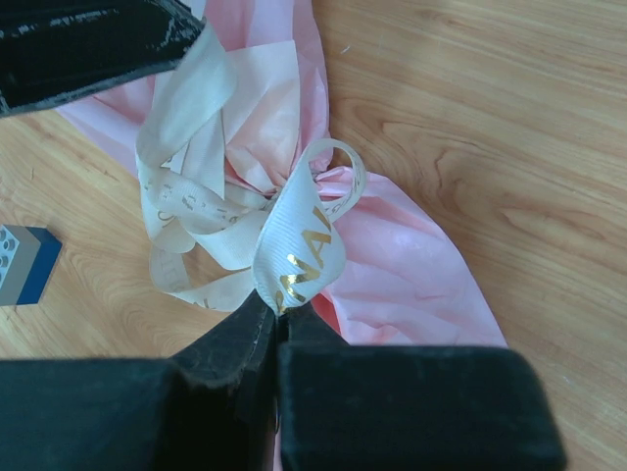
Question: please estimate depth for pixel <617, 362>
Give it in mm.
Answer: Around 198mm.

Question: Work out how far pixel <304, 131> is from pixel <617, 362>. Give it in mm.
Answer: Around 188mm.

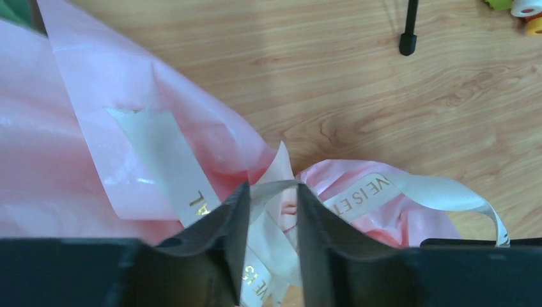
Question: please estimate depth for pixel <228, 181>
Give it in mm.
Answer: Around 194mm.

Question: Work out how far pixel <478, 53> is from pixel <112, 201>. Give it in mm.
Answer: Around 407mm.

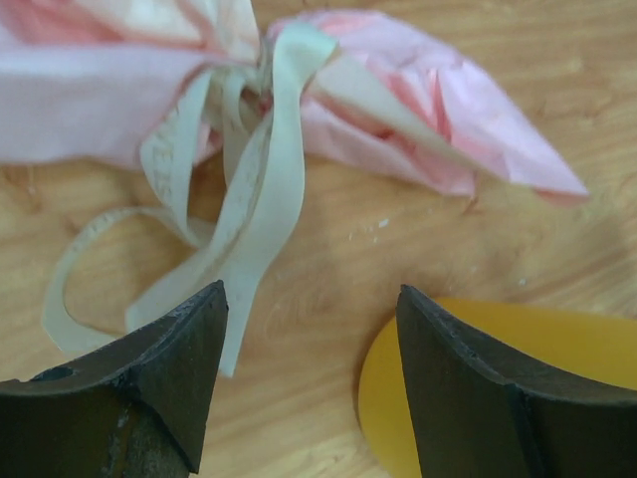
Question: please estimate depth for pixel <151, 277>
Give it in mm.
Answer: Around 236mm.

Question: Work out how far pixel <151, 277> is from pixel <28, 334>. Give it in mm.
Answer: Around 65mm.

